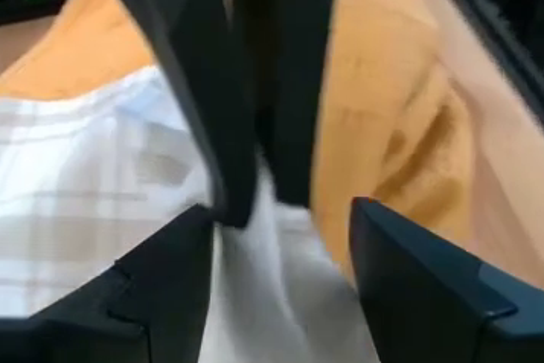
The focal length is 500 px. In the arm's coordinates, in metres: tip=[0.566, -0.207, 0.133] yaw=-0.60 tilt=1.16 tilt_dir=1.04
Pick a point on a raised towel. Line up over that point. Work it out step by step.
Raised towel: at (265, 273)
Spot straight below the gripper: (284, 227)
Gap right in the picture ≈ -0.005 m
Gap up in the picture ≈ -0.012 m
Picture right, in the arm's axes = (cos(yaw), sin(yaw)) = (cos(-0.60), sin(-0.60)) = (0.825, -0.565)
Picture up, in the arm's axes = (-sin(yaw), cos(yaw)) = (0.565, 0.825)
Move = gap right × picture right + gap up × picture up = -0.005 × (0.825, -0.565) + (-0.012) × (0.565, 0.825) = (-0.011, -0.007) m
Target = tip + move = (0.566, -0.207) + (-0.011, -0.007) = (0.555, -0.214) m
Length of the move = √((-0.011)² + (-0.007)²) = 0.013 m
Lined up already (within 0.02 m)? 0.013 < 0.02, so yes
